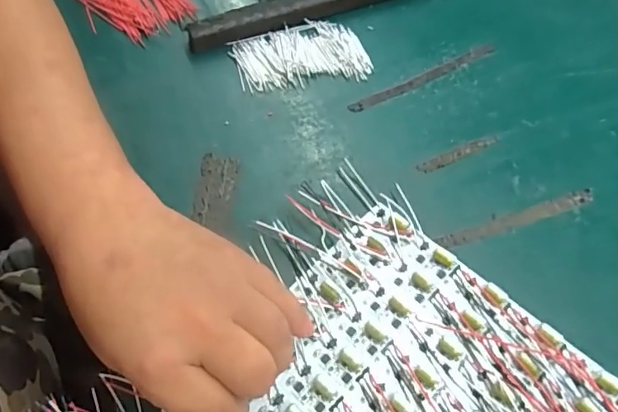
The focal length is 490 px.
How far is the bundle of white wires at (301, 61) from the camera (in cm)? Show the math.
Edges: (235, 63), (364, 48)
Real size ≈ 10.8 cm
Size in the image = √((364 - 235)² + (63 - 48)²) = 130 px
Distance = focal length · real size / size in the image = 490 · 10.8 / 130 = 40.7 cm
